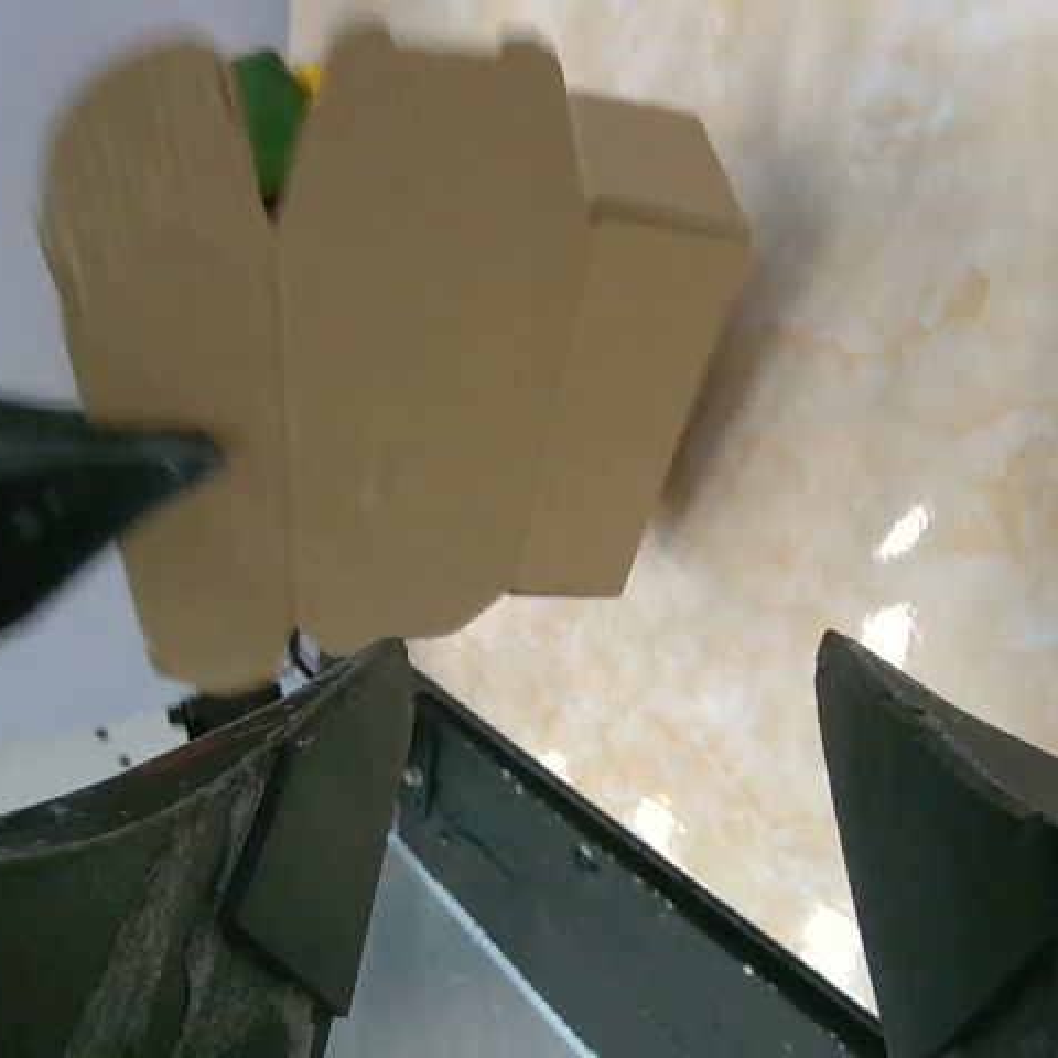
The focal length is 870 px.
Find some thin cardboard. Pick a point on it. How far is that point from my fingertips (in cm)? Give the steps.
Where the fingertips would meet: at (615, 653), depth ≈ 14.9 cm
Thin cardboard: at (444, 369), depth ≈ 26.8 cm
Forward = object depth − fingertip depth = 26.8 − 14.9 = 11.9 cm
Right of the fingertips ≈ -5.6 cm
Down from the fingertips ≈ -7.2 cm
Straight-line distance = √(forward² + right² + down²) = √(11.9² + (-5.6)² + (-7.2)²) = 15.0 cm
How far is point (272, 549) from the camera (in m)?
0.294
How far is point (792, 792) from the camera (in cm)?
36.7
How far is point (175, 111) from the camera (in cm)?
19.2
